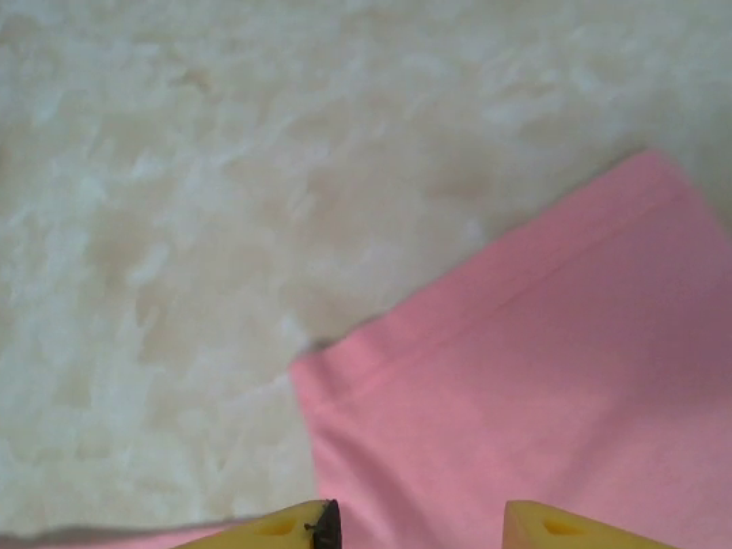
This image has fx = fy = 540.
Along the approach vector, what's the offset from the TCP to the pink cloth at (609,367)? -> 10 centimetres
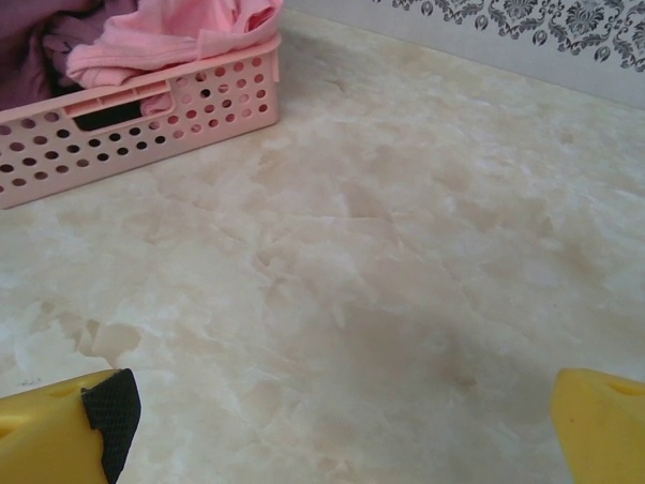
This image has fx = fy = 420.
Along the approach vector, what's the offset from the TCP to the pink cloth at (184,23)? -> 30 centimetres
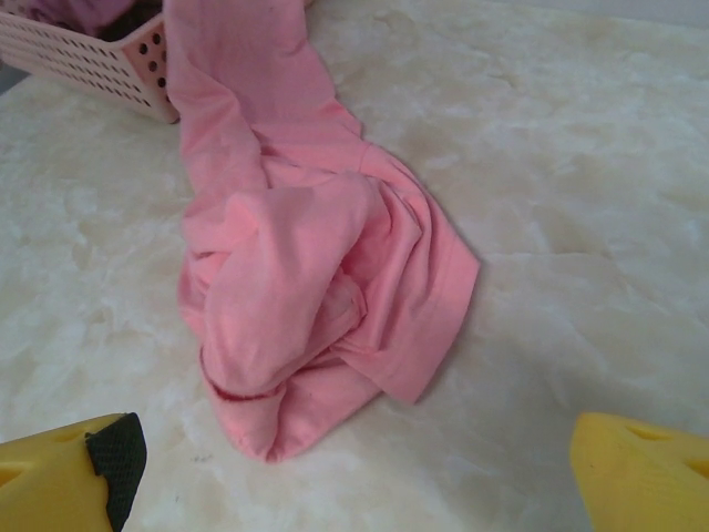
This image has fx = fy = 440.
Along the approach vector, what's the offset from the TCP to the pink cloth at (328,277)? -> 12 centimetres
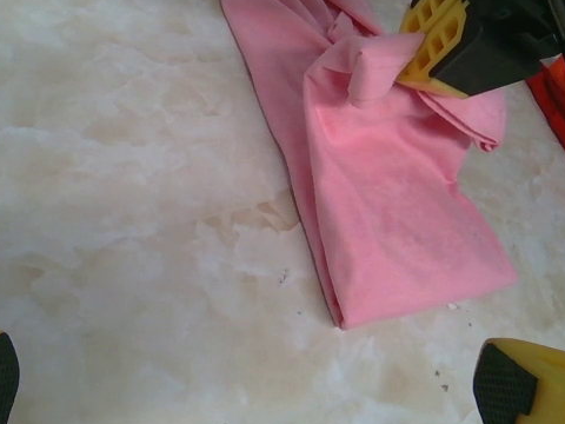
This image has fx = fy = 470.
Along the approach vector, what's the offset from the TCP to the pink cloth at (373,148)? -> 22 centimetres
